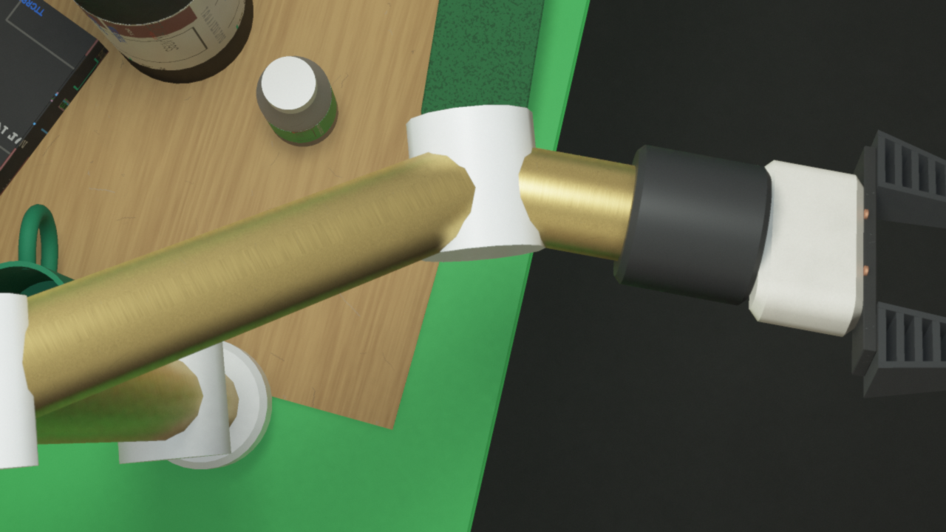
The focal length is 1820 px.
viewer distance to point column 401, row 369 = 1.09m
the bottle @ column 297, row 100 depth (from camera) = 1.01m
point column 726, row 136 camera distance = 1.89m
